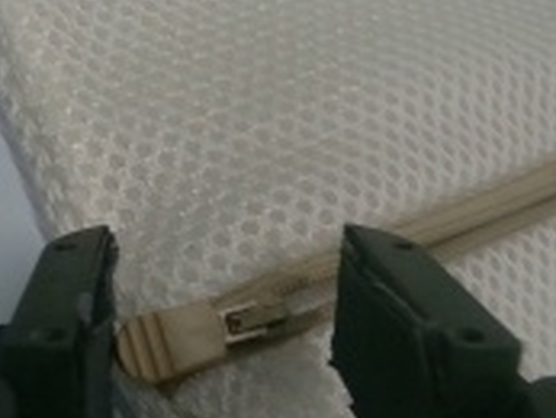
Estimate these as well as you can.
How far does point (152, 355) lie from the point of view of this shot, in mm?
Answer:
It's roughly 91 millimeters from the lens.
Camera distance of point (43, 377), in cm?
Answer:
Point (43, 377) sits about 6.6 centimeters away.
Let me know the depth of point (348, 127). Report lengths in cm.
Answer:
It's 14.6 centimeters away.
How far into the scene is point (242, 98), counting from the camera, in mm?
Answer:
The depth is 141 millimeters.
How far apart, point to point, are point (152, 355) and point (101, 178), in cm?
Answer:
It comes to 4.3 centimeters.
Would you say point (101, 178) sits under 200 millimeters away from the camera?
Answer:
Yep.
